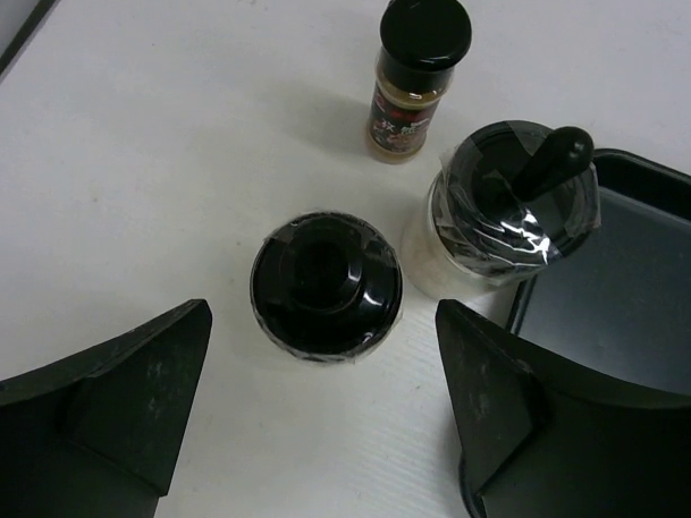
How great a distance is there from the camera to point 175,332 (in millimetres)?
119

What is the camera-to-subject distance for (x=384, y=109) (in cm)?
23.8

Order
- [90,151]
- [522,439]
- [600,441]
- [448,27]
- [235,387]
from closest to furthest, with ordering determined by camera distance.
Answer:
[600,441], [522,439], [448,27], [235,387], [90,151]

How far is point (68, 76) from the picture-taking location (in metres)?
0.297

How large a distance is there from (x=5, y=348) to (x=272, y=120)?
8.57 inches

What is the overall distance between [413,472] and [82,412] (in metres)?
0.219

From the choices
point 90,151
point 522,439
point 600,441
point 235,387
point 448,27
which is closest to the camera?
point 600,441

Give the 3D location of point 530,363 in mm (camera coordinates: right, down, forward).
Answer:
(37, 21, 89)

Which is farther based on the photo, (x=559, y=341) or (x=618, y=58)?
(x=618, y=58)

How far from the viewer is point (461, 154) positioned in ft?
0.582

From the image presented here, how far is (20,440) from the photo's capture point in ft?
0.200

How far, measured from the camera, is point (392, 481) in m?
0.252

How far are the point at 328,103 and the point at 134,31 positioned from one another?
148 millimetres

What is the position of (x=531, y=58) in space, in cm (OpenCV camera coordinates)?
(13.1, -14.2, 31.3)

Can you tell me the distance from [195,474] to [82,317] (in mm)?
116

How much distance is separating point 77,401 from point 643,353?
30.5 cm

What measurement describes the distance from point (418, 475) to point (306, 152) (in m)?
0.210

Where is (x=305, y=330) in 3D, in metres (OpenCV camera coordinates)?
(-0.014, 0.025, 0.152)

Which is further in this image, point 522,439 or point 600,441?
point 522,439

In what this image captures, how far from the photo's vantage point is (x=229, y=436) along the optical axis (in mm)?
253

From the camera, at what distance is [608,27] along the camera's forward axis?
32.2 cm

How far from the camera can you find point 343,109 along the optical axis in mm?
299

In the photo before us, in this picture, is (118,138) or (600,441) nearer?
(600,441)
